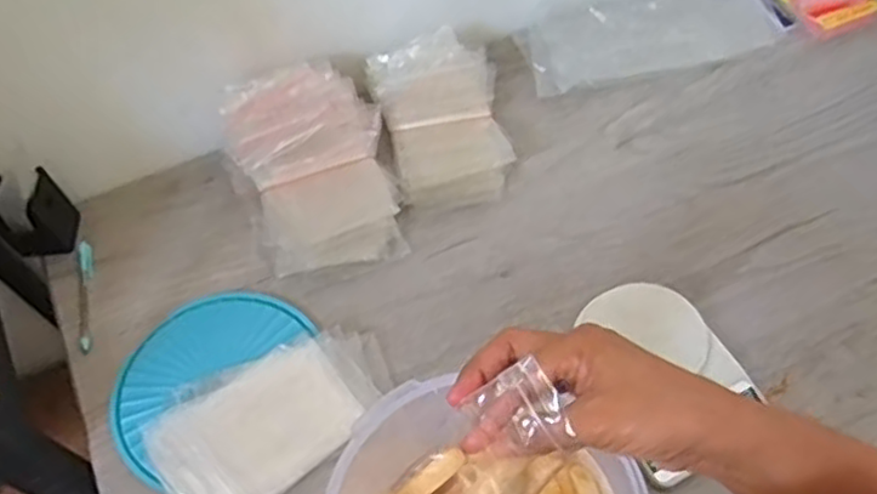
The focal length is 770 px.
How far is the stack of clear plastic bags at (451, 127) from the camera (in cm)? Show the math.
Edge pixels: (422, 35), (472, 203)
True span across the view ≈ 18.9 cm
Apparent span = √((472 − 422)² + (203 − 35)²) = 175 px
Distance = focal length × true span / apparent span = 770 × 18.9 / 175 = 83.2 cm
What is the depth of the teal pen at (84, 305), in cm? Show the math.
Edge pixels: (84, 240), (87, 354)
True span across the view ≈ 11.8 cm
Apparent span = √((87 − 84)² + (354 − 240)²) = 114 px
Distance = focal length × true span / apparent span = 770 × 11.8 / 114 = 79.7 cm
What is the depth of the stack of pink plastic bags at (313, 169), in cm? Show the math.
Edge pixels: (288, 67), (335, 266)
True span across the view ≈ 20.6 cm
Apparent span = √((335 − 288)² + (266 − 67)²) = 204 px
Distance = focal length × true span / apparent span = 770 × 20.6 / 204 = 77.8 cm
